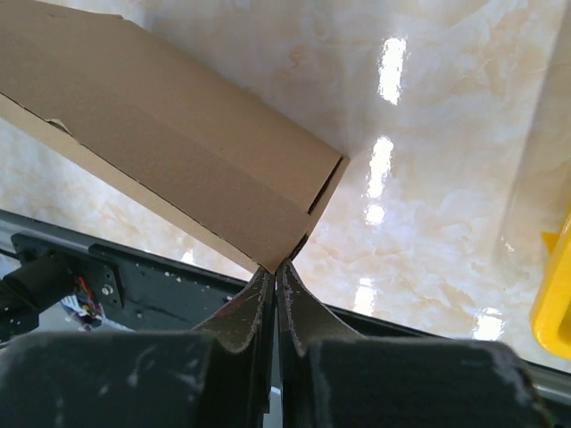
1. Depth of the box at (170,152) from the viewer?
(1) 7.9 cm
(2) 16.1 cm
2
2. which is deeper the spot at pixel (248,266) or the spot at pixel (146,287)
(1) the spot at pixel (248,266)
(2) the spot at pixel (146,287)
2
3. I want to know how far the spot at pixel (340,184) is from the camera.
(1) 42.2 cm
(2) 26.8 cm
2
4. Let me know the depth of the spot at pixel (125,54).
(1) 39.8 cm
(2) 20.9 cm
(3) 75.8 cm
(4) 144.5 cm
2
